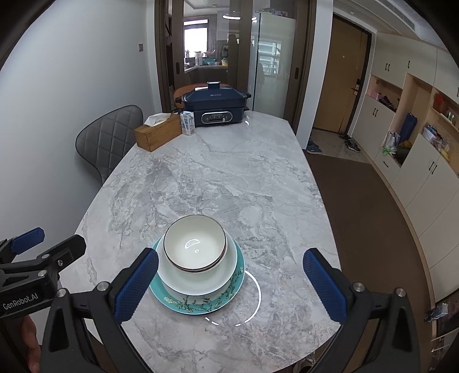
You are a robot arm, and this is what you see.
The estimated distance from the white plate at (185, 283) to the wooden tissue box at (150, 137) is twenty-four inches.
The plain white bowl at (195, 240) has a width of five inches.
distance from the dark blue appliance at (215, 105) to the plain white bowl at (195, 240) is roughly twenty-seven inches
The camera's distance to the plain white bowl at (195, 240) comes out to thirteen inches.
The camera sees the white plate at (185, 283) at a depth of eleven inches.
